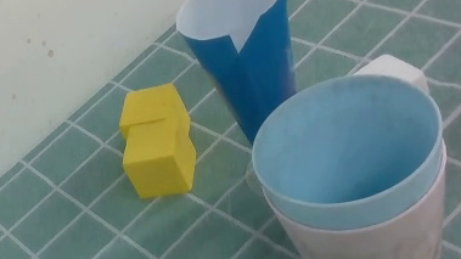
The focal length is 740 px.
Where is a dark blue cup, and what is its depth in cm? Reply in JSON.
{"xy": [231, 24], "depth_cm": 37.8}
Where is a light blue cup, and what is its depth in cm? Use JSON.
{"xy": [348, 152], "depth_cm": 36.6}
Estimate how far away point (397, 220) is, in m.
0.312
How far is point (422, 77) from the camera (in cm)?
44.4
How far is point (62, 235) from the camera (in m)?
0.513
